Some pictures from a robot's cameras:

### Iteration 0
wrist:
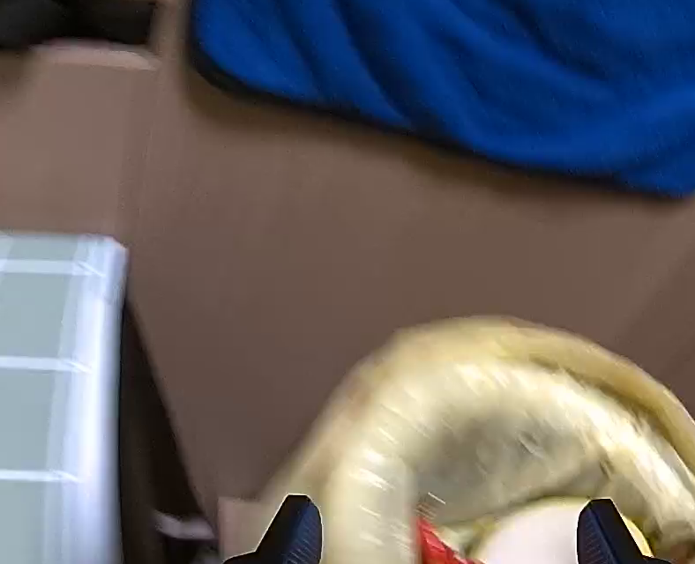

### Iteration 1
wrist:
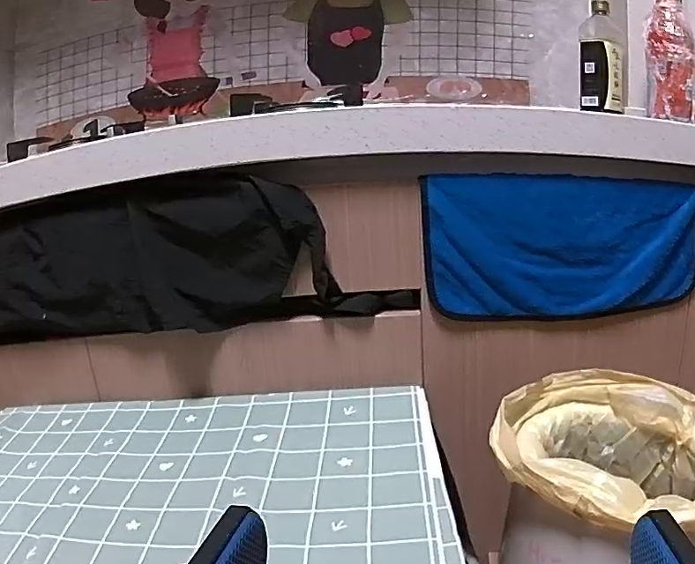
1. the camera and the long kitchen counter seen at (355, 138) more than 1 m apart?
No.
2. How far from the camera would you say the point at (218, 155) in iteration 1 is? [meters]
0.584 m from the camera.
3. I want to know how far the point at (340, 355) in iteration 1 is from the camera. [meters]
The point at (340, 355) in iteration 1 sits about 0.657 m away.
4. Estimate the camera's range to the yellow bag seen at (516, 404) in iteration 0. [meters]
Estimated at 0.267 m.
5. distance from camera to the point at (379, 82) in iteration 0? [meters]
The point at (379, 82) in iteration 0 sits about 0.239 m away.
